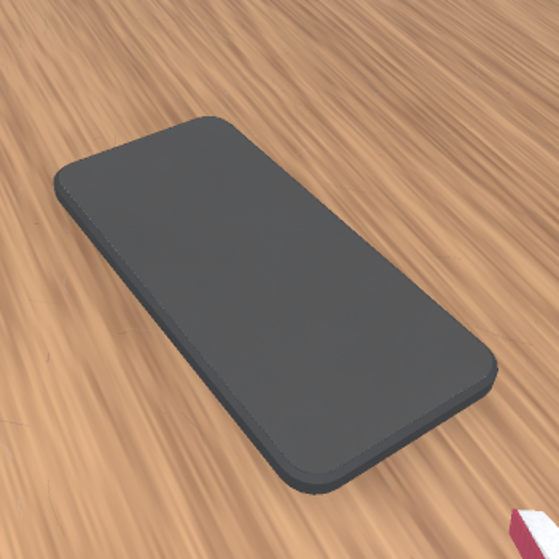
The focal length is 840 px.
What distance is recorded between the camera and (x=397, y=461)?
0.744 feet

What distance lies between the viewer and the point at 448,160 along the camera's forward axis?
12.70 inches

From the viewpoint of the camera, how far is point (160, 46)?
371mm

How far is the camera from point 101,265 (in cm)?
27.1

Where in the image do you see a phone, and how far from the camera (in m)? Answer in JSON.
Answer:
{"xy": [276, 301], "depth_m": 0.253}

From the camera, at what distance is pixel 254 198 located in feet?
0.941

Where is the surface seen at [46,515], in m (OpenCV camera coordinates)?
(-0.058, 0.059, 0.208)

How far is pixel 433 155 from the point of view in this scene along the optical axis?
1.064ft

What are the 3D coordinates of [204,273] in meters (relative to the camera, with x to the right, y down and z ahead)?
(-0.023, -0.002, 0.260)

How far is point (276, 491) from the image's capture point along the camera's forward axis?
0.218 metres

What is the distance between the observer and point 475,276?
278 millimetres
